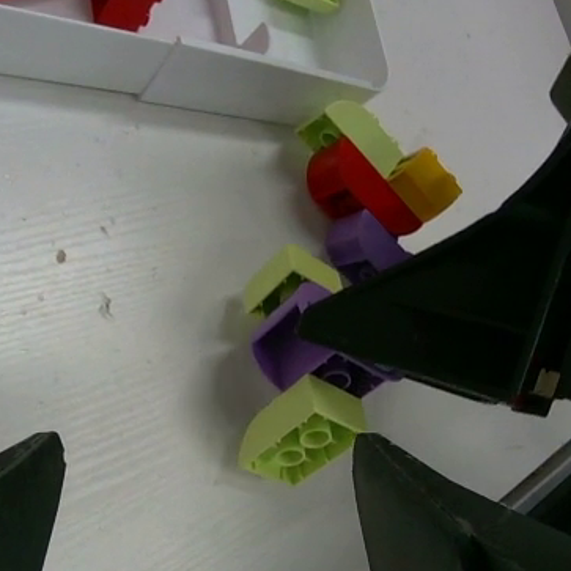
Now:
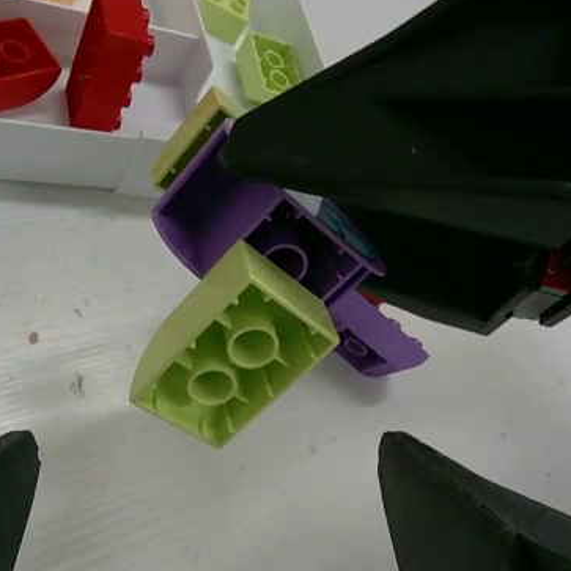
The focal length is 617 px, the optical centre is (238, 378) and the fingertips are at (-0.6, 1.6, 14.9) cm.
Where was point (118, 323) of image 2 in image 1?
[144, 243]
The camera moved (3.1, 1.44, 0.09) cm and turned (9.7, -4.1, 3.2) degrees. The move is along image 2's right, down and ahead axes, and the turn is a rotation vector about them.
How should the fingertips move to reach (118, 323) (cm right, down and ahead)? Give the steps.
In image 1: (144, 243)
Lens distortion: small
Without the rotation = (144, 243) rotated by (-9.7, 4.1, -3.2) degrees = (186, 354)
Parallax in x = 186 - 118 = 68 px
Pixels from centre = 186 - 238 = -52 px
Depth = (focal length * move right - pixels from centre * move ahead) / parallax = (617 * 3.1 - (-52) * 0.09) / 68 = (1912.7 - (-4.68)) / 68 = 1917.38 / 68 = 28.2 cm
Right of the camera = (x - centre x) * depth / focal length = (118 - 238) * 28.2 / 617 = -5.5 cm
Down from the camera = (y - centre y) * depth / focal length = (323 - 378) * 28.2 / 617 = -2.5 cm
From the fingertips = (right, down, depth) - fingertips = (-5.5, -2.5, 28.2) - (-0.6, 1.6, 14.9) = (-4.9, -4.1, 13.3) cm
If I closed now, would that point be between the fingertips? no
